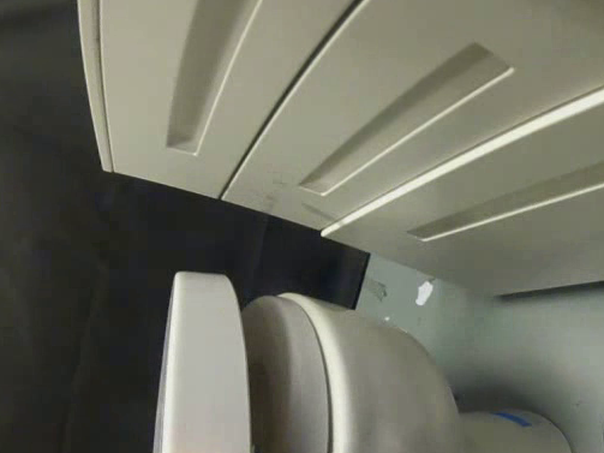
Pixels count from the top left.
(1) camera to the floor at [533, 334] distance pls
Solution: It's roughly 475 millimetres from the lens.
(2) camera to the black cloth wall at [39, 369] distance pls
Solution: It's roughly 750 millimetres from the lens.
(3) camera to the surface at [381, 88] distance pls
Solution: It's roughly 219 millimetres from the lens.
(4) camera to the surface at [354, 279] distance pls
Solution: It's roughly 1138 millimetres from the lens.
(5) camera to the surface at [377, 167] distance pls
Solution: It's roughly 306 millimetres from the lens.
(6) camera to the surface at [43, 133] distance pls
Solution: It's roughly 893 millimetres from the lens.
